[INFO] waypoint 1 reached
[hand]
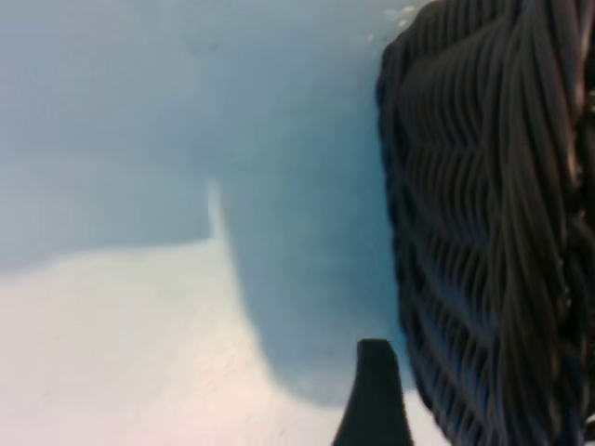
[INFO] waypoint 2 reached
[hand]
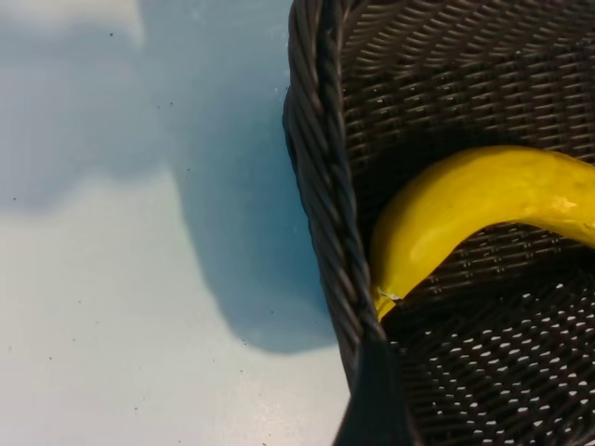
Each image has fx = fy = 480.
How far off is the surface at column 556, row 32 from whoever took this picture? 21.7 centimetres.
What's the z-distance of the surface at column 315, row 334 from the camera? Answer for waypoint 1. 16.1 centimetres.
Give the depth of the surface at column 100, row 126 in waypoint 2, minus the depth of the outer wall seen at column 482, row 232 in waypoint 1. 9.3 centimetres.
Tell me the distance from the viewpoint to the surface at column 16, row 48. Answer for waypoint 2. 18.6 centimetres.
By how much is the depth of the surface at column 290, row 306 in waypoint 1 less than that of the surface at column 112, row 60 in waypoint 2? 4.2 centimetres.
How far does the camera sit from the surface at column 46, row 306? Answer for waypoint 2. 18.8 centimetres.
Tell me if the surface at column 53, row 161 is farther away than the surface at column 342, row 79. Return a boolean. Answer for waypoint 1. False
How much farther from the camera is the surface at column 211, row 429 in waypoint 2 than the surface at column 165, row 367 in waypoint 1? 6.7 centimetres.
